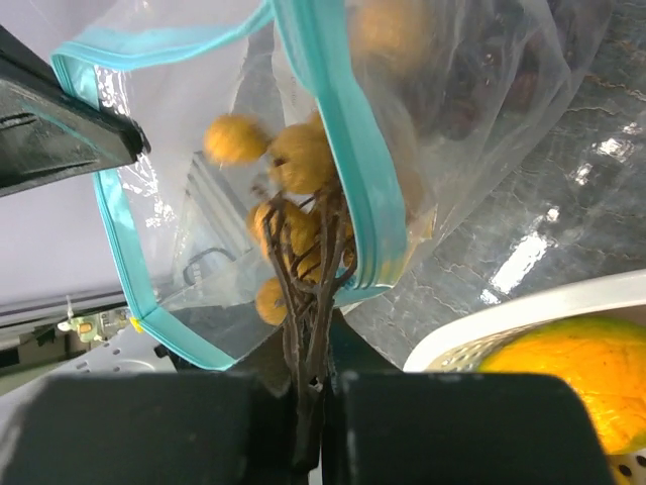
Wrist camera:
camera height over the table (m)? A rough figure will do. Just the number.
0.26
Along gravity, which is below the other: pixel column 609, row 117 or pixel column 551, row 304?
pixel column 609, row 117
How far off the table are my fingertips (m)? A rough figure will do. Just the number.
0.17
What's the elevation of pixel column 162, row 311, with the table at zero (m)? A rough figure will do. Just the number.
0.20
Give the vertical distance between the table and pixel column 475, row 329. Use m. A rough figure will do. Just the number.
0.09
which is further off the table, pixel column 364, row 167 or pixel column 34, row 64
pixel column 34, row 64
